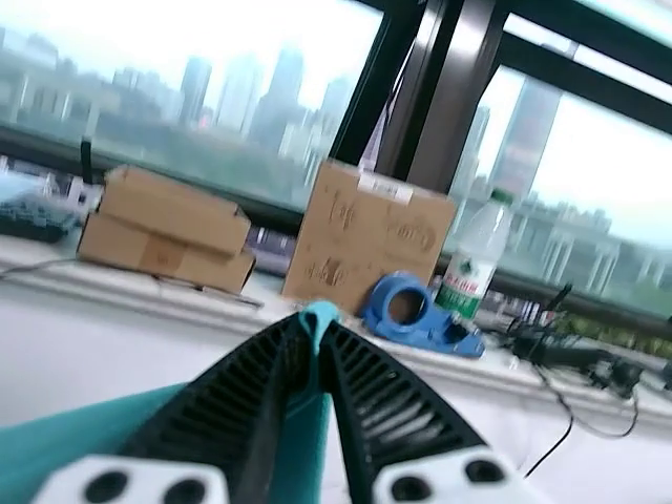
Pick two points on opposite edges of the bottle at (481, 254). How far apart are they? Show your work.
True span ≈ 5.8 cm
Edges: (459, 245), (498, 262)
Span in pixels = √((498 − 459)² + (262 − 245)²) = 43 px
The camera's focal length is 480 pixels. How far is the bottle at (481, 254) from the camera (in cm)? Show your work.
Distance = focal length × true span / span in pixels = 480 × 5.8 / 43 = 64.7 cm
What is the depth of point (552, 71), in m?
0.844
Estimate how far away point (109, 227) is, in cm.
49.0
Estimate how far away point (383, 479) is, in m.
0.074
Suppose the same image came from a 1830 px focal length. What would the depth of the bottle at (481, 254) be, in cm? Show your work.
Distance = focal length × true span / span in pixels = 1830 × 5.8 / 43 = 246.8 cm
